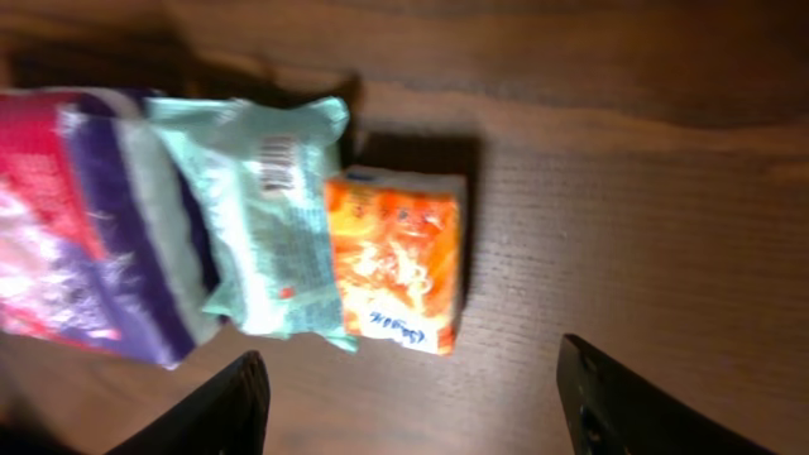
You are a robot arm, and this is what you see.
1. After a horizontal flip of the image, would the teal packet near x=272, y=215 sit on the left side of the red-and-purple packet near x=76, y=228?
Yes.
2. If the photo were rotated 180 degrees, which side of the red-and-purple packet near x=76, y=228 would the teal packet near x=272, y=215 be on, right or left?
Left.
